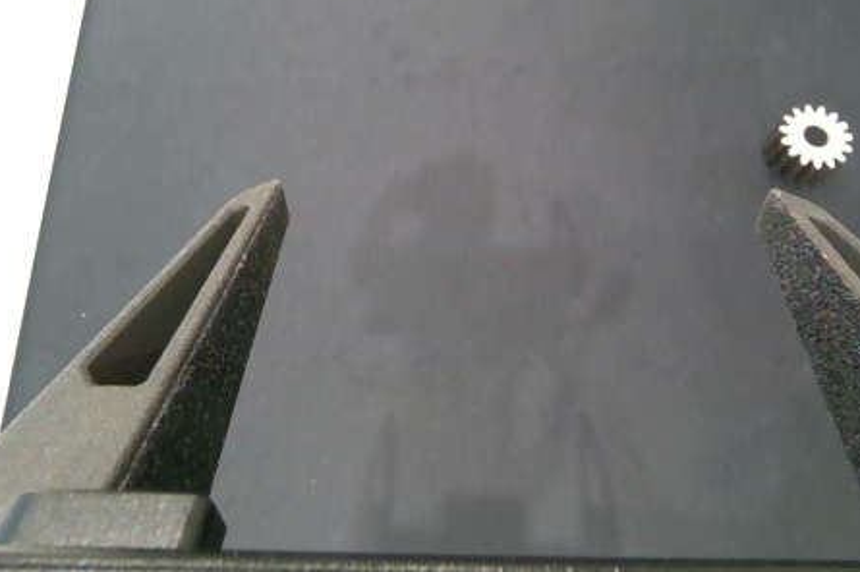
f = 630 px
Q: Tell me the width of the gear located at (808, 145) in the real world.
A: 3.7cm
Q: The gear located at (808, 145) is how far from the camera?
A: 36.7cm
